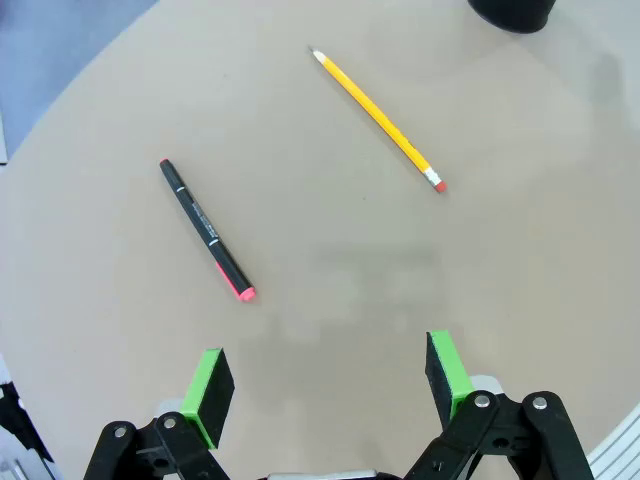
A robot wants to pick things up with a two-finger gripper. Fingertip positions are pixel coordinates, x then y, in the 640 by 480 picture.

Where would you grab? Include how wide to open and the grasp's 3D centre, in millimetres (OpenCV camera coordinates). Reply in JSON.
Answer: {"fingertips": [[189, 238], [220, 211]], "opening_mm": 33, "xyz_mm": [-88, -18, 267]}

